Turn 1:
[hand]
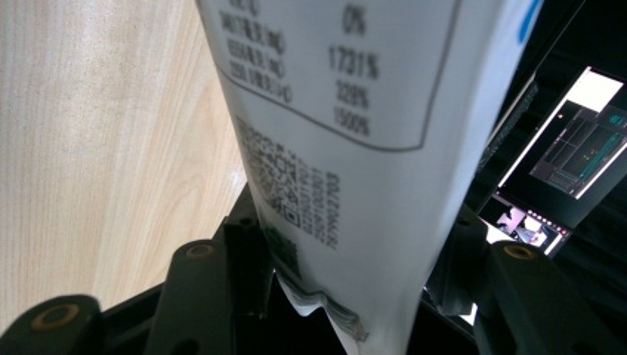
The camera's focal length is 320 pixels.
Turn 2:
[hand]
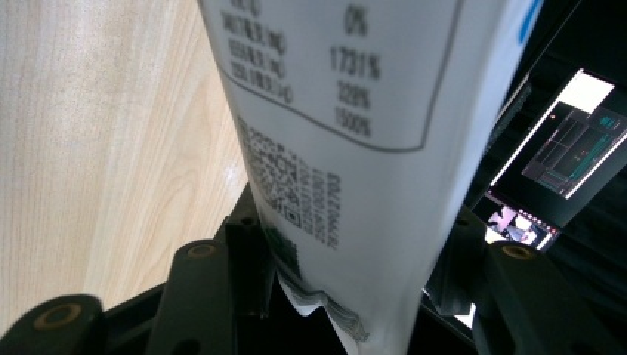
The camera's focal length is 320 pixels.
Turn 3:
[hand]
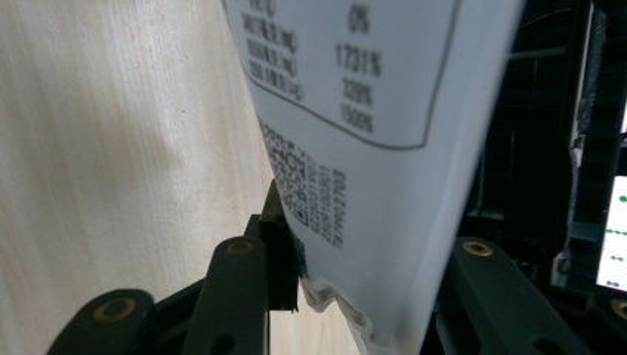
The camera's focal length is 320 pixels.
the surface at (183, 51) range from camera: 16.7 cm
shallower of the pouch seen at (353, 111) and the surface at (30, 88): the pouch seen at (353, 111)
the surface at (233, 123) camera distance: 19.4 cm
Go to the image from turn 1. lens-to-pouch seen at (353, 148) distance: 5.0 cm
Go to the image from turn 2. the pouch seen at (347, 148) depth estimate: 5.0 cm
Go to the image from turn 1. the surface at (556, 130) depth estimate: 111.0 cm
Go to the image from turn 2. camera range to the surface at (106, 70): 16.9 cm
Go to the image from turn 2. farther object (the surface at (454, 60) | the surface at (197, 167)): the surface at (197, 167)
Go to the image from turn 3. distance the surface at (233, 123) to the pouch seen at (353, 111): 15.9 cm
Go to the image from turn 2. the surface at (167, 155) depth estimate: 23.3 cm
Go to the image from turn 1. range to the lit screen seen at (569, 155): 110.8 cm
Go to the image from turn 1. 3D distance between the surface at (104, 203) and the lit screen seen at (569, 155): 137.0 cm
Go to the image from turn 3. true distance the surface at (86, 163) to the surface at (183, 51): 7.3 cm
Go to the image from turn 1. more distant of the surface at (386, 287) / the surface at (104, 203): the surface at (104, 203)
